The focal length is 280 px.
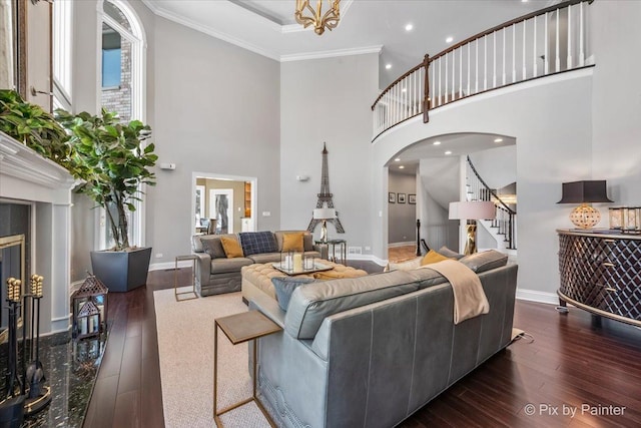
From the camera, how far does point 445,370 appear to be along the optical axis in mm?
1792

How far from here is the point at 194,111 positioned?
20.1 ft

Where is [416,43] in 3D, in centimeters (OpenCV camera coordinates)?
(234, -416, 681)

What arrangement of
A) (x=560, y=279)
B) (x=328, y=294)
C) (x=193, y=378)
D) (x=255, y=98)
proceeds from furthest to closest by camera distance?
(x=255, y=98) → (x=560, y=279) → (x=193, y=378) → (x=328, y=294)

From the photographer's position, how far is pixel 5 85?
2.00 m

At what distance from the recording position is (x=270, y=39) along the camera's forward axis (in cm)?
669

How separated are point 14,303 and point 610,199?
17.1ft

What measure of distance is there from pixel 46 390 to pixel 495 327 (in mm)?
3166

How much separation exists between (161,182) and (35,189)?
143 inches

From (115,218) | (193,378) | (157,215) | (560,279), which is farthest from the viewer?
(157,215)

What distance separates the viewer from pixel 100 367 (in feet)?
7.02

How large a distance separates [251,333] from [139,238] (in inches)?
198

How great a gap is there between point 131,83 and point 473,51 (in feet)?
24.3

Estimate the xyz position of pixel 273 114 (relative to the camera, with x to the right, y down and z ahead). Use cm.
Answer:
(-122, -260, 730)

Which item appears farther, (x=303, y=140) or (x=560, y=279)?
(x=303, y=140)

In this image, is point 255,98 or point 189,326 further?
point 255,98

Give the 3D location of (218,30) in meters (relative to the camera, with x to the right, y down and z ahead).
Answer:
(-2.32, -4.18, 6.36)

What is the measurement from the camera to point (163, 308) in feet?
11.3

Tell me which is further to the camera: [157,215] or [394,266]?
[157,215]

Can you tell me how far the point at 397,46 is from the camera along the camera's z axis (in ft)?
22.6

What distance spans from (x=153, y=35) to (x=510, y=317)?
751 centimetres

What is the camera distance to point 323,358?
48.9 inches

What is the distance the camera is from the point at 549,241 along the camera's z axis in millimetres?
3682
